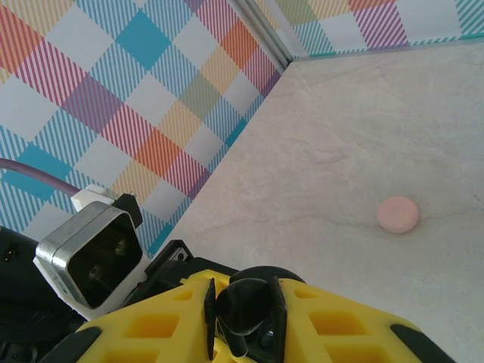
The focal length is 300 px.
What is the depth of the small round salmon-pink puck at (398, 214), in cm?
38.9
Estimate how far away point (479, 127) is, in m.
0.38
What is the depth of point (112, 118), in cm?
63.6
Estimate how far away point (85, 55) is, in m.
0.58
